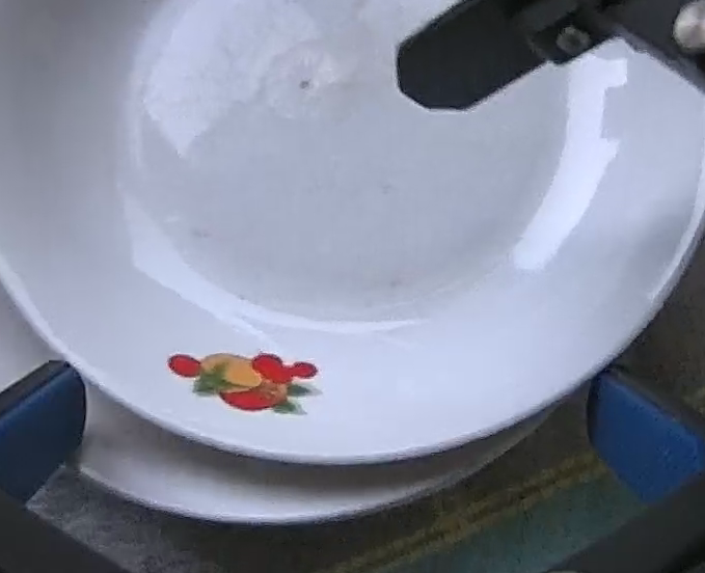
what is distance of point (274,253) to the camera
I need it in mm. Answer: 182
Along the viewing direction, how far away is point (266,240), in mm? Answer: 182
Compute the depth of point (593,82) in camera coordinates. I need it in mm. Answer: 175
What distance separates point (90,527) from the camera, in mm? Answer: 176
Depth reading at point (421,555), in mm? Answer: 182
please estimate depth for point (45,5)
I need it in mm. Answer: 171
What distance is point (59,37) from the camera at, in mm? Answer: 174
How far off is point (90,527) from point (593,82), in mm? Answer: 163
